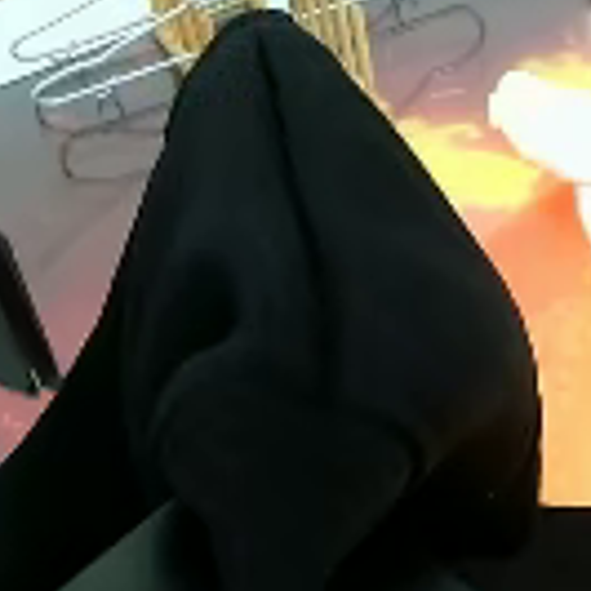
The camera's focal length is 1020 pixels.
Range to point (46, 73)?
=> 1113 mm.
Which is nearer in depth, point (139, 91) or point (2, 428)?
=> Point (2, 428).
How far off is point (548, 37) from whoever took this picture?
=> 956 mm.
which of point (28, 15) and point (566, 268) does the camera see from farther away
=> Point (28, 15).
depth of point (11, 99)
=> 1080 mm.
